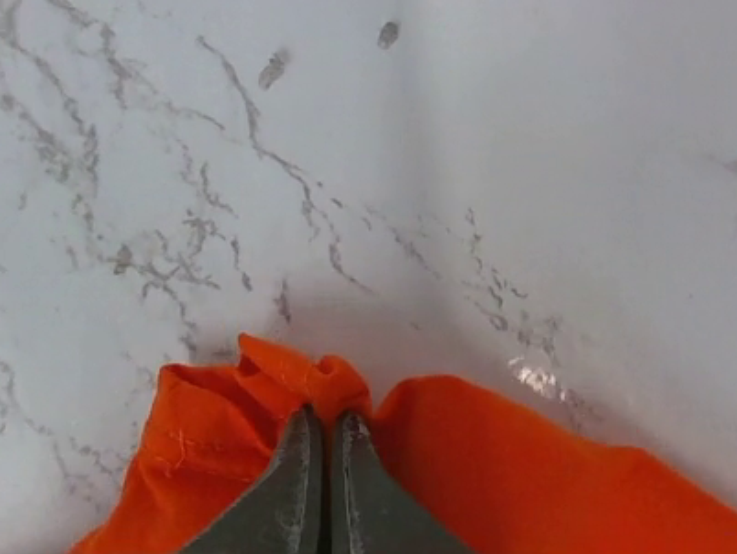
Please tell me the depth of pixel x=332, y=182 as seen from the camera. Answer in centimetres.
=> 16.5
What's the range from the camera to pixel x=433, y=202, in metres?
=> 0.164
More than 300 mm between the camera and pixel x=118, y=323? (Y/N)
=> N
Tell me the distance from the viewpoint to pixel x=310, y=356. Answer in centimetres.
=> 16.8
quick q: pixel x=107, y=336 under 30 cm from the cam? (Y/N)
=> Y
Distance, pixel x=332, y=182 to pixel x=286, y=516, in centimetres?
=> 9.2
